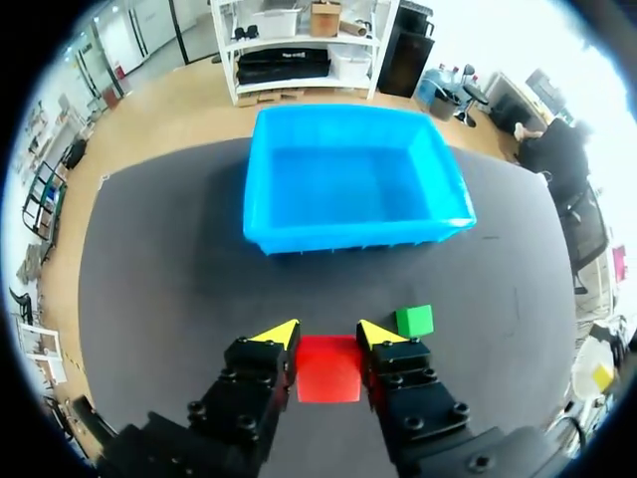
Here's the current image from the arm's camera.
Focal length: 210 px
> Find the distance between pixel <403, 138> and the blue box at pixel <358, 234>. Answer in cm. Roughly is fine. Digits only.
19
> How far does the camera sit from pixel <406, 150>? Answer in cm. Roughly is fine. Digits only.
28
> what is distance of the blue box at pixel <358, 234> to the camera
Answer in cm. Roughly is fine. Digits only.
18
